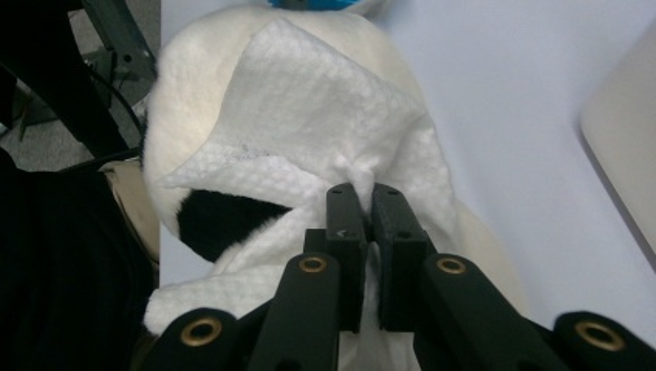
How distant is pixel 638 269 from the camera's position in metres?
0.20

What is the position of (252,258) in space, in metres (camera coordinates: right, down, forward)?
(-0.023, 0.023, 0.105)

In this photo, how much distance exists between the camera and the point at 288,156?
0.12 meters

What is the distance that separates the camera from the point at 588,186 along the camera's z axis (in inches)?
8.98

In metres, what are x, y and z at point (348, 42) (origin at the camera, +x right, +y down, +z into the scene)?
(0.009, -0.060, 0.141)

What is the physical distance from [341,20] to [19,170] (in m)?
0.39

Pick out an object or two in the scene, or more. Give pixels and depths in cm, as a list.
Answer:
- white wipe [310, 146]: 11.8 cm

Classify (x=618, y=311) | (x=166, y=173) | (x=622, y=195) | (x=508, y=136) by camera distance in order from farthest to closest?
(x=508, y=136) → (x=622, y=195) → (x=618, y=311) → (x=166, y=173)

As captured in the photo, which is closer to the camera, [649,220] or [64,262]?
[649,220]

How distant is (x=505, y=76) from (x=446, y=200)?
207 mm

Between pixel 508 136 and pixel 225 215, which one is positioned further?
pixel 508 136

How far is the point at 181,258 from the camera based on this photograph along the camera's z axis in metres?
0.23

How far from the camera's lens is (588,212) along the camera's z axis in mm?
220

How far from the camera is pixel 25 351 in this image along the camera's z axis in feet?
0.84

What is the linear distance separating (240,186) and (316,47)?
5.1 cm

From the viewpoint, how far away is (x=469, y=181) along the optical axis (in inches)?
9.33

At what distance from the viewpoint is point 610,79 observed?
0.693 ft

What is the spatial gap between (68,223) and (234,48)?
0.30 meters
